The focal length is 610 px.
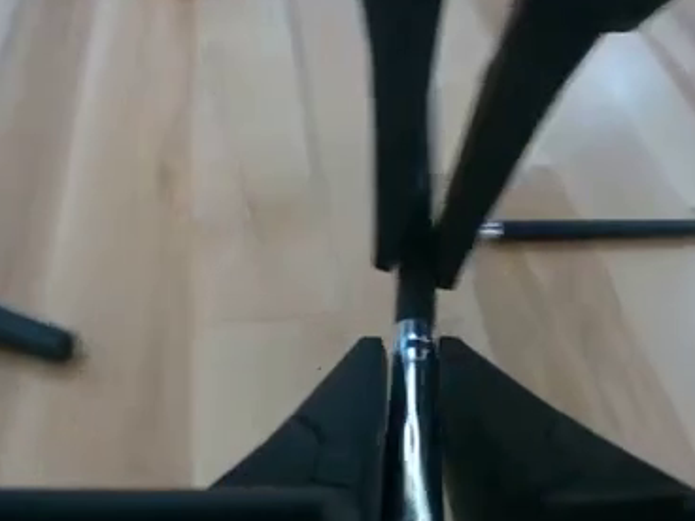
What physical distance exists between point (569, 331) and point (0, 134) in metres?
0.211

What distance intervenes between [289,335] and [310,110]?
0.104 m

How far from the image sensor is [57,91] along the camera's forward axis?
0.797 ft

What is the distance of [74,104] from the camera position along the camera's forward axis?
23.9 centimetres

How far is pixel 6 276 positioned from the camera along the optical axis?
0.187 metres

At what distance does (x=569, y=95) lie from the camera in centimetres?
26.2

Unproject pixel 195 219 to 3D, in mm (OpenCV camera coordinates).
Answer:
(-51, -14, 206)

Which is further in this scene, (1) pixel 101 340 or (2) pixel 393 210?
(1) pixel 101 340

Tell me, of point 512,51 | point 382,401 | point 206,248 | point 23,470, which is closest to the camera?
point 382,401

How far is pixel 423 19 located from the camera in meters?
0.107

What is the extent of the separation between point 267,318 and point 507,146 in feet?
0.322

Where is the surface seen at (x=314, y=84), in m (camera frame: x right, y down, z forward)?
(-0.014, -0.074, 0.256)

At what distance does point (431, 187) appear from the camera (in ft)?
0.382

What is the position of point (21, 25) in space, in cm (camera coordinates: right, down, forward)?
(-14.4, -10.4, 27.0)

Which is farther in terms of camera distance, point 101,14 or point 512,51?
point 101,14

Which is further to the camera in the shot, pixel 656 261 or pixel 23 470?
pixel 656 261

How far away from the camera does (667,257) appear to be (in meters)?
0.208

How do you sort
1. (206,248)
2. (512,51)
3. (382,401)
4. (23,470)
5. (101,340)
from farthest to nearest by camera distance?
(206,248), (101,340), (23,470), (512,51), (382,401)

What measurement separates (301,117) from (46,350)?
5.02 inches

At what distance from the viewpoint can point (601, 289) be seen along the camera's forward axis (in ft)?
0.648

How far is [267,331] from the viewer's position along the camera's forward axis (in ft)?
0.592

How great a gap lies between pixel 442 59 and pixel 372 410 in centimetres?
22.7

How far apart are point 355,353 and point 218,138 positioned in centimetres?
15.5
